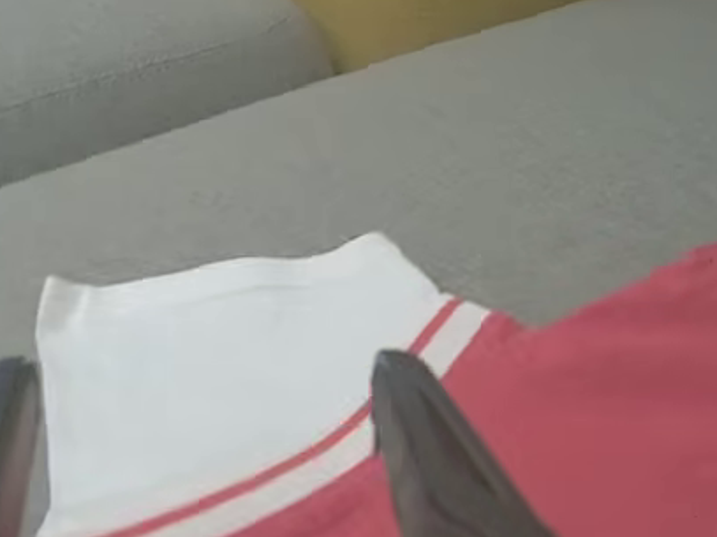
the surface at (203, 467) camera distance	24 cm.
direct distance the surface at (97, 51)–the surface at (666, 194)	37 cm.
the surface at (229, 148) range from camera	41 cm.
distance camera to the surface at (689, 48)	51 cm.
the surface at (97, 51) z distance from camera	57 cm.
farther object (the surface at (666, 194) | the surface at (510, 381))	The surface at (666, 194).
sensor-to-surface at (110, 233) distance	34 cm.
